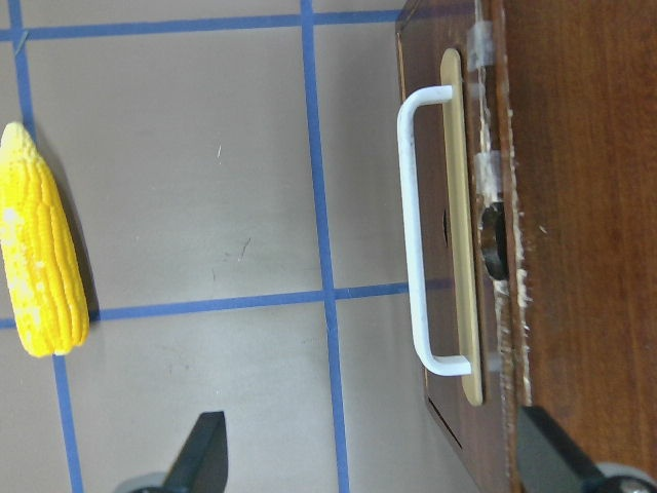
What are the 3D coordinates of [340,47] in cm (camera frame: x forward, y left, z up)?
(41.2, -0.8, 17.4)

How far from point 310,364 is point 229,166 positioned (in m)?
0.19

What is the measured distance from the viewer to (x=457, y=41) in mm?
261

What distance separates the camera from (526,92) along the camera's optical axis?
0.22 m

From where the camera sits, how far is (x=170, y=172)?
0.41 m

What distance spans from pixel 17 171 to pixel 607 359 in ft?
1.36

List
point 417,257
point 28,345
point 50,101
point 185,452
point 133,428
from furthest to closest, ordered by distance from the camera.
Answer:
point 133,428 → point 50,101 → point 28,345 → point 417,257 → point 185,452

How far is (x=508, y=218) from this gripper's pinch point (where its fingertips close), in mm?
120

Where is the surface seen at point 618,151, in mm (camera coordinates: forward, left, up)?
(222, -134, 45)

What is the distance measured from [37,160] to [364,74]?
0.28 metres

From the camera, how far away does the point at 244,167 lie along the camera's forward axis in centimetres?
41.6

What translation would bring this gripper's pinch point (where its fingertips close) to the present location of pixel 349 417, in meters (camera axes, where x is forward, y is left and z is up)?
(0.284, -0.005, -0.100)

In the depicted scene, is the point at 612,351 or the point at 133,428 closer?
the point at 612,351

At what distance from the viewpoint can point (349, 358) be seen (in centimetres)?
43.9

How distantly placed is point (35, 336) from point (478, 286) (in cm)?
33.3

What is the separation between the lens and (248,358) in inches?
17.02

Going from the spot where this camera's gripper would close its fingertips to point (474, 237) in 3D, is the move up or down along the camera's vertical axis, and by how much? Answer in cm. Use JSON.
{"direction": "up", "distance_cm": 6.3}

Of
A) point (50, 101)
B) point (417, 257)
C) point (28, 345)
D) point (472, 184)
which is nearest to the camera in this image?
point (472, 184)

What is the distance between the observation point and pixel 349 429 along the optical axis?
445mm

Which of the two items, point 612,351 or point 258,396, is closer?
point 612,351

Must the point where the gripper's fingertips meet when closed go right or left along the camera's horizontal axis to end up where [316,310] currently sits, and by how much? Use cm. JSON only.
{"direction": "left", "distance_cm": 2.6}

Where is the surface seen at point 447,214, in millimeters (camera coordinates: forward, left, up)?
(308, -75, 22)

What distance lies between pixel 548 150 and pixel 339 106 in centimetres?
23.3

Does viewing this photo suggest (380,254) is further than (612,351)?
Yes

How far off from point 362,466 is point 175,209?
294 millimetres

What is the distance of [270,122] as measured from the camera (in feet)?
1.36

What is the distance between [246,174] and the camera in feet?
1.37
